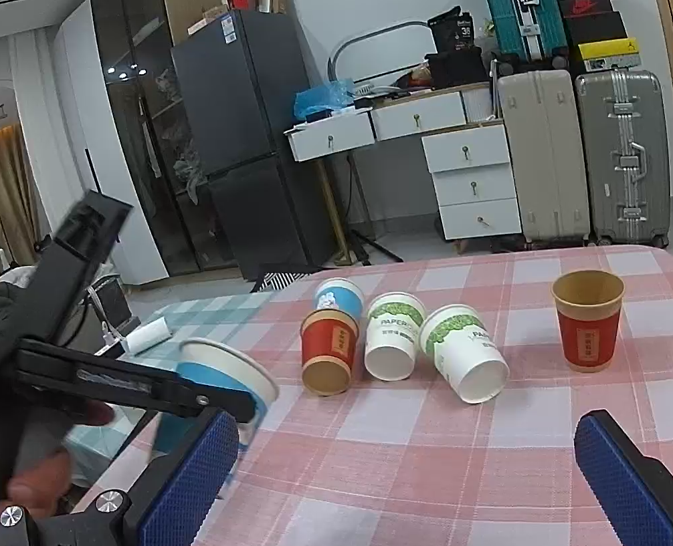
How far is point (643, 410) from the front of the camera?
0.274m

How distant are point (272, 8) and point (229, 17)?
48.0 centimetres

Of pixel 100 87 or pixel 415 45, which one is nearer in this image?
pixel 415 45

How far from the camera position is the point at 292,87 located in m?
2.185

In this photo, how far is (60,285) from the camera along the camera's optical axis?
176mm

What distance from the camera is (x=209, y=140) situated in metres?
2.205

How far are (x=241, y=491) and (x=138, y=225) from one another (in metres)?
3.062

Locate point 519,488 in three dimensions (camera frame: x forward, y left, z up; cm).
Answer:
(26.2, -13.7, -16.7)

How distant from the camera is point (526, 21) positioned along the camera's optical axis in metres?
1.347

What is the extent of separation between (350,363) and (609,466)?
0.384 m

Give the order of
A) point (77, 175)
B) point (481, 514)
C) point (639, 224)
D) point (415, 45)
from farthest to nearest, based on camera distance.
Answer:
point (77, 175)
point (415, 45)
point (639, 224)
point (481, 514)

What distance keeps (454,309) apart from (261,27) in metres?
2.177

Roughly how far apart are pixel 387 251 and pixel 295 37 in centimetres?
143.8

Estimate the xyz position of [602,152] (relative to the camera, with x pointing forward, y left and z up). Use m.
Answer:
(1.381, -1.070, 0.523)

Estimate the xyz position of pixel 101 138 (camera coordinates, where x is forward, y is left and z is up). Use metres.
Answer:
(2.731, 1.888, 1.067)

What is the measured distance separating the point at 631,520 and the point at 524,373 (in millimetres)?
351

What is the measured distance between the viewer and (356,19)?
81.55 inches

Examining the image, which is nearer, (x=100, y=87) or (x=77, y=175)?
(x=100, y=87)

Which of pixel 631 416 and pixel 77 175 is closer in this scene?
pixel 631 416

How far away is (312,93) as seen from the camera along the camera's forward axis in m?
2.110

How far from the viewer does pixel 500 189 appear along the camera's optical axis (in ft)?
5.531

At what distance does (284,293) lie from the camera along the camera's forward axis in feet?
2.653

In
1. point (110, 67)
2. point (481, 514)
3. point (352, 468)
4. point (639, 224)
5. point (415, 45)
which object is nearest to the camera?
point (481, 514)
